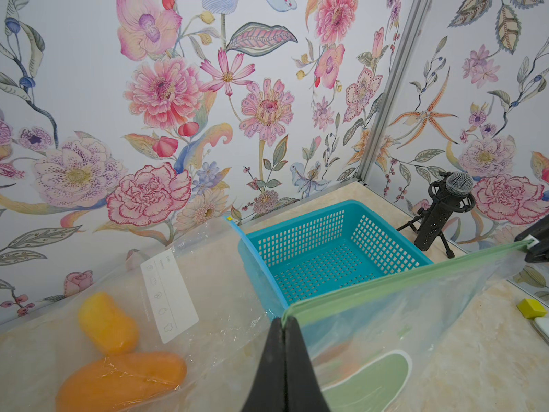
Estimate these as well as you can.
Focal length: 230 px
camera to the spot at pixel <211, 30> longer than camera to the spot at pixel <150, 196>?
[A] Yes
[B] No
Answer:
B
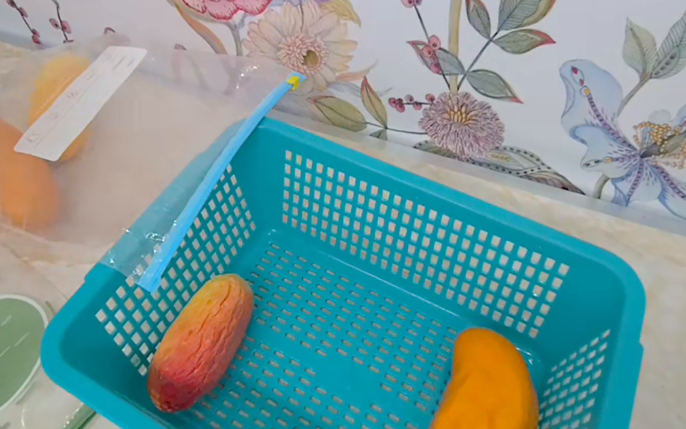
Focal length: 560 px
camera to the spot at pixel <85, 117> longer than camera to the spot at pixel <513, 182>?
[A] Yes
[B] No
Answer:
B
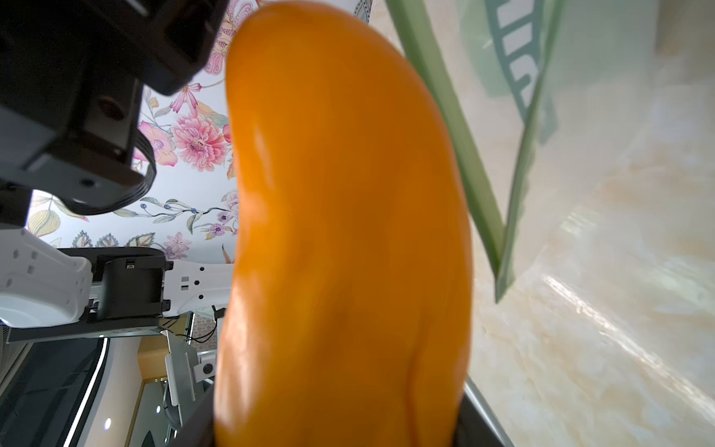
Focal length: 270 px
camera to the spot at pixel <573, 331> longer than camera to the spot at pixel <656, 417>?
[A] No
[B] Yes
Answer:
B
